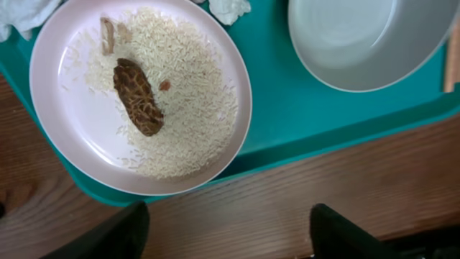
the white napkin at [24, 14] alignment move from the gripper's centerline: 15.9 centimeters to the left, 7.4 centimeters up
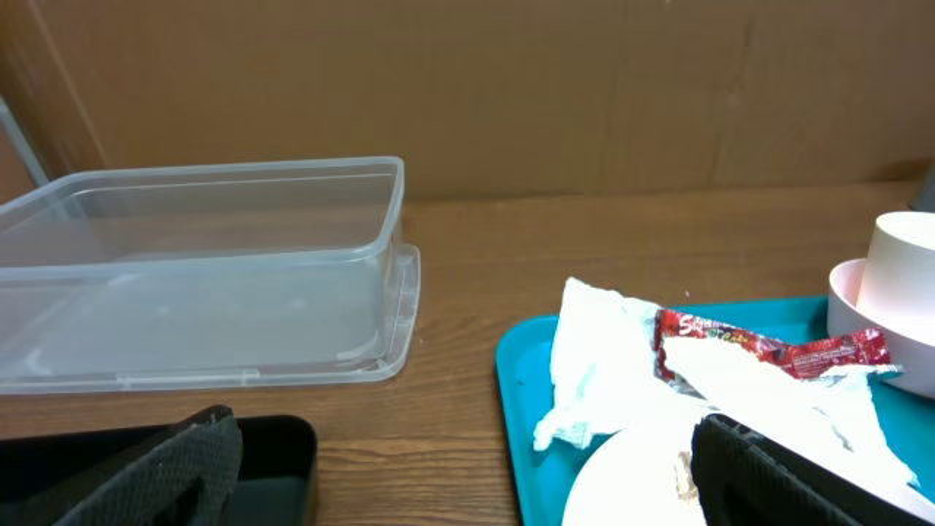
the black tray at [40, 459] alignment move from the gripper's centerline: 22.9 centimeters to the left, 13.2 centimeters down
